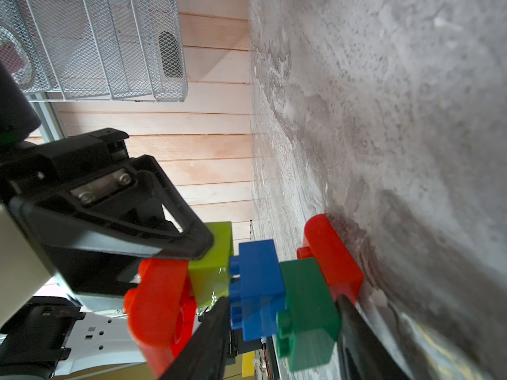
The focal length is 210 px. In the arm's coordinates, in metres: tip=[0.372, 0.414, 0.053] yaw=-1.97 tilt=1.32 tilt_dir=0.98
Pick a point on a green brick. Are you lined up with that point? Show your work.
Green brick: at (310, 319)
Where the gripper would land if it went straight down: (286, 308)
Offset right in the picture ≈ 0.014 m
Offset up in the picture ≈ 0.006 m (measured parallel to the ground, though from here the point appears below the landing spot)
Picture right, in the arm's axes = (cos(yaw), sin(yaw)) = (cos(-1.97), sin(-1.97)) = (-0.389, -0.921)
Picture up, in the arm's axes = (-sin(yaw), cos(yaw)) = (0.921, -0.389)
Move = offset right × picture right + offset up × picture up = 0.014 × (-0.389, -0.921) + 0.006 × (0.921, -0.389) = (0.000, -0.015) m
Goal = tip + move = (0.372, 0.414) + (0.000, -0.015) = (0.372, 0.399) m
Length of the move = √(0.000² + (-0.015)²) = 0.015 m
Lined up (within 0.02 m)? 0.015 < 0.02, so yes
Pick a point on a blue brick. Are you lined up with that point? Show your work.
Blue brick: at (257, 290)
Where the gripper would land if it went straight down: (286, 308)
Offset right in the picture ≈ 0.001 m
Offset up in the picture ≈ 0.012 m
Picture right, in the arm's axes = (cos(yaw), sin(yaw)) = (cos(-1.97), sin(-1.97)) = (-0.389, -0.921)
Picture up, in the arm's axes = (-sin(yaw), cos(yaw)) = (0.921, -0.389)
Move = offset right × picture right + offset up × picture up = 0.001 × (-0.389, -0.921) + 0.012 × (0.921, -0.389) = (0.011, -0.006) m
Goal = tip + move = (0.372, 0.414) + (0.011, -0.006) = (0.383, 0.408) m
Length of the move = √(0.011² + (-0.006)²) = 0.013 m
Lined up (within 0.02 m)? 0.013 < 0.02, so yes
